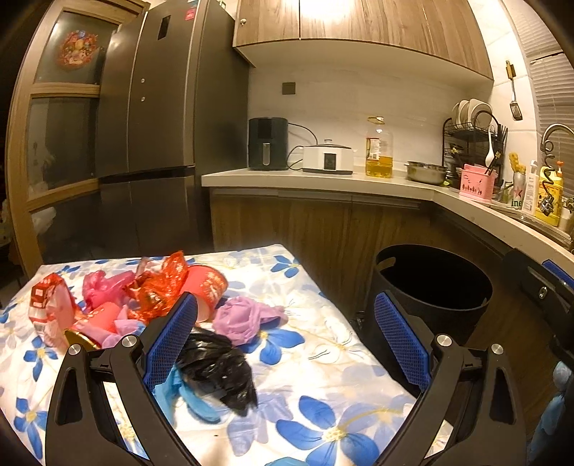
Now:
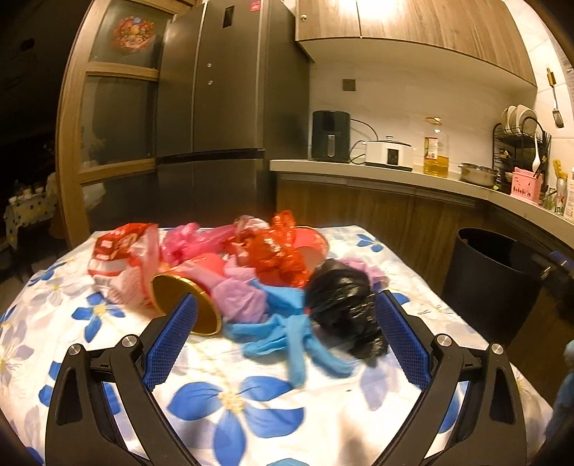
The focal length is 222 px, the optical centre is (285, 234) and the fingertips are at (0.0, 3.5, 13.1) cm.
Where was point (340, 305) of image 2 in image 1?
[195, 365]
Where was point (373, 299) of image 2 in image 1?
[225, 360]
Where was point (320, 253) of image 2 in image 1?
[205, 297]
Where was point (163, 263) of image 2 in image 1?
[77, 312]
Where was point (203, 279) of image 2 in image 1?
[93, 335]
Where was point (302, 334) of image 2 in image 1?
[169, 385]
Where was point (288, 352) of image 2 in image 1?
[157, 400]
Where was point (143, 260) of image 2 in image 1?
[55, 317]
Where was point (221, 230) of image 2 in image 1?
[121, 276]
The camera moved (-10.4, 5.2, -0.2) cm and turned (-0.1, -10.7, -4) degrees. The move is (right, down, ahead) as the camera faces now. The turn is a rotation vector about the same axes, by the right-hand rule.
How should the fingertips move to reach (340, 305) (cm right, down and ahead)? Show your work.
In image 1: (195, 365)
Lens distortion: too large to triangulate
Depth by eye: about 17.6 cm
Right of the camera: about 4.6 cm
Down from the camera: about 6.0 cm
Offset = (right, down, depth) - fingertips = (4.6, 6.0, 17.6) - (0.0, 3.5, 13.1) = (4.6, 2.5, 4.5) cm
Between the fingers? no
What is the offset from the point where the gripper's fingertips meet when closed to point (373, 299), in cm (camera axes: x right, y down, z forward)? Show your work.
In image 1: (225, 360)
Lens distortion: too large to triangulate
Depth by eye: about 17.8 cm
Right of the camera: about 7.7 cm
Down from the camera: about 5.7 cm
Offset = (right, down, depth) - fingertips = (7.7, 5.7, 17.8) - (0.0, 3.5, 13.1) = (7.7, 2.2, 4.7) cm
Between the fingers? no
